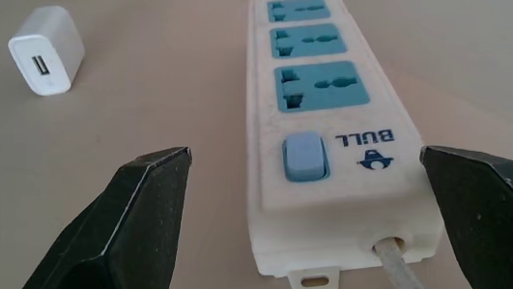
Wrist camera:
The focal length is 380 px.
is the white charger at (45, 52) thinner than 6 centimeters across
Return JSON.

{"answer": true}

